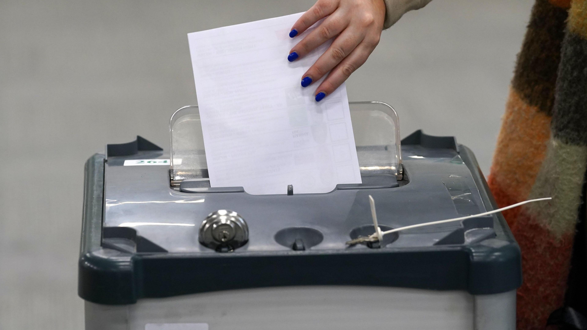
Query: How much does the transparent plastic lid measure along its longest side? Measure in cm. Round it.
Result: Somewhere around 26 centimetres.
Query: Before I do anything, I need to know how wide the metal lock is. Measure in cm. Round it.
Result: Just about 5 centimetres.
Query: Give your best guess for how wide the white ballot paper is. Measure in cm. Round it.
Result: It measures about 18 centimetres.
